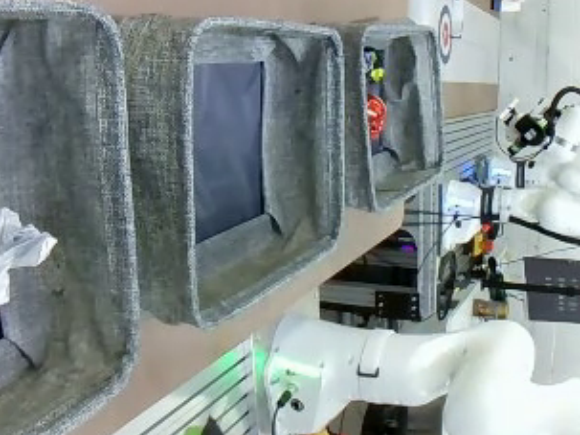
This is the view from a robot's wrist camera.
in the picture how much farther away the surface at (561, 27) is than the surface at (39, 196)
Round it.
286 centimeters.

Distance of the surface at (205, 207) from the lens? Round it.
62 centimeters.

What is the depth value of the surface at (372, 234)? Round it.
104 centimeters.

I need to know which of the surface at (249, 434) and the surface at (169, 85) is farther from the camera.
The surface at (249, 434).

Can you tell how far the surface at (414, 280) is from the camera? Round it.
213 centimeters.

What distance is there between the surface at (414, 280) and the surface at (249, 434)? Round it.
120 centimeters.

